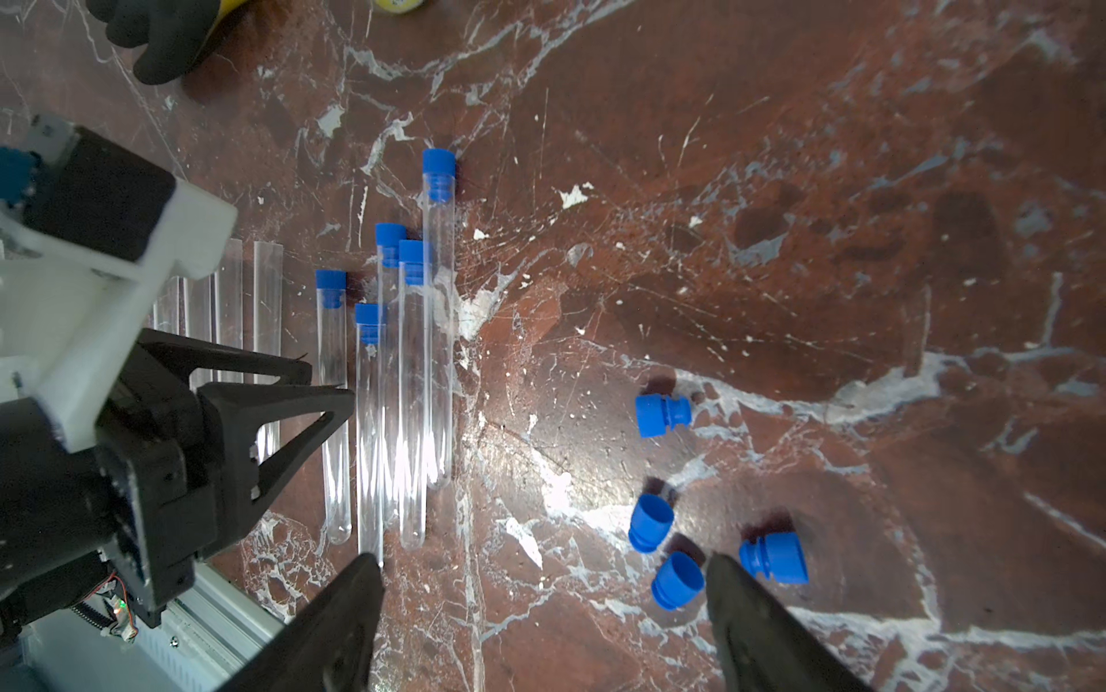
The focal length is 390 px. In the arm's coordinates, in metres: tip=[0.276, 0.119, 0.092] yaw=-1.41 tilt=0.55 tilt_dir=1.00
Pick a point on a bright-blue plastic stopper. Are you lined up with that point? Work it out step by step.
Bright-blue plastic stopper: pixel (662, 412)
Where the gripper would land: (622, 450)
Offset right in the picture ≈ 0.018 m
Offset up in the picture ≈ 0.020 m
Picture right, in the arm's axes = (cos(yaw), sin(yaw)) = (cos(-1.41), sin(-1.41)) = (0.160, -0.987)
Picture up, in the arm's axes = (-sin(yaw), cos(yaw)) = (0.987, 0.160)
Move = offset right × picture right + offset up × picture up = 0.018 × (0.160, -0.987) + 0.020 × (0.987, 0.160) = (0.023, -0.015) m
New position = tip + move = (0.276, 0.119) + (0.023, -0.015) = (0.299, 0.104) m
Distance to move = √(0.023² + (-0.015)²) = 0.027 m
Lined up (within 0.02 m)? 0.027 ≥ 0.02, so no
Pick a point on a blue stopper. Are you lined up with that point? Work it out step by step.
Blue stopper: pixel (769, 553)
Where the gripper would land: (622, 450)
Offset right in the picture ≈ 0.057 m
Offset up in the picture ≈ -0.023 m
Picture right, in the arm's axes = (cos(yaw), sin(yaw)) = (cos(-1.41), sin(-1.41)) = (0.160, -0.987)
Picture up, in the arm's axes = (-sin(yaw), cos(yaw)) = (0.987, 0.160)
Move = offset right × picture right + offset up × picture up = 0.057 × (0.160, -0.987) + (-0.023) × (0.987, 0.160) = (-0.014, -0.060) m
New position = tip + move = (0.276, 0.119) + (-0.014, -0.060) = (0.262, 0.059) m
Distance to move = √((-0.014)² + (-0.060)²) = 0.062 m
Lined up (within 0.02 m)? 0.062 ≥ 0.02, so no
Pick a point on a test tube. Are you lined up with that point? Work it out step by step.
Test tube: pixel (439, 164)
Where the gripper would land: (622, 450)
Offset right in the picture ≈ -0.086 m
Offset up in the picture ≈ 0.120 m
Picture right, in the arm's axes = (cos(yaw), sin(yaw)) = (cos(-1.41), sin(-1.41)) = (0.160, -0.987)
Picture up, in the arm's axes = (-sin(yaw), cos(yaw)) = (0.987, 0.160)
Move = offset right × picture right + offset up × picture up = -0.086 × (0.160, -0.987) + 0.120 × (0.987, 0.160) = (0.105, 0.104) m
New position = tip + move = (0.276, 0.119) + (0.105, 0.104) = (0.381, 0.223) m
Distance to move = √(0.105² + 0.104²) = 0.148 m
Lined up (within 0.02 m)? 0.148 ≥ 0.02, so no
